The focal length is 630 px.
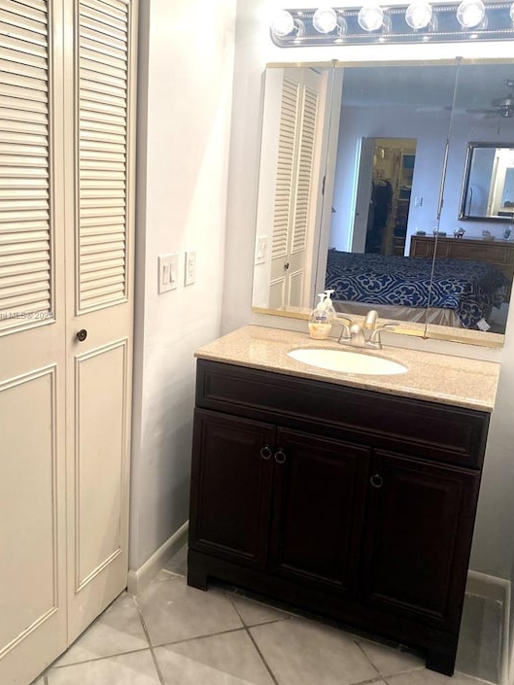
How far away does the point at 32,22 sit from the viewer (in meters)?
1.40

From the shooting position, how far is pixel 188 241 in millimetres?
2193

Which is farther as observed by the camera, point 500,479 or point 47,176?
point 500,479

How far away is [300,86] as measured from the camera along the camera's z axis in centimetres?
225

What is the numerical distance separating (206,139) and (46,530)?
54.8 inches

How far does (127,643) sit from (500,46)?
87.7 inches

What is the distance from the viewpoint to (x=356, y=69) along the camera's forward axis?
2.18m

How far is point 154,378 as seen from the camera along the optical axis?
83.6 inches

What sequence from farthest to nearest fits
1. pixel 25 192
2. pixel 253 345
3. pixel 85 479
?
1. pixel 253 345
2. pixel 85 479
3. pixel 25 192

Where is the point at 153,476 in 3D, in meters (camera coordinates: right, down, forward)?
(-0.37, 0.47, 2.22)

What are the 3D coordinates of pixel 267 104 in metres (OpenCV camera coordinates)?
(0.04, -0.89, 2.31)

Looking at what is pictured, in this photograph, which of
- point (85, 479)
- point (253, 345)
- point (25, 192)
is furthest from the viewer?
point (253, 345)

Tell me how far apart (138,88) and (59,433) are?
1023 millimetres

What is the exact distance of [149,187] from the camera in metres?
1.90

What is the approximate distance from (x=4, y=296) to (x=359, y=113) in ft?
4.58

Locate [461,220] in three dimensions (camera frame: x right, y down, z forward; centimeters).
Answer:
(69, -41, 212)

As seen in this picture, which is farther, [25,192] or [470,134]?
[470,134]

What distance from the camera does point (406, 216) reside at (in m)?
2.20

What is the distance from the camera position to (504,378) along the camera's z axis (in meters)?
2.17

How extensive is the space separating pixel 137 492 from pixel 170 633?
1.49 feet

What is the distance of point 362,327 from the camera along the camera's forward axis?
2.28m

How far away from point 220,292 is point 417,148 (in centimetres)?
92

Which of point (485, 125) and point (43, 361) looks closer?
point (43, 361)
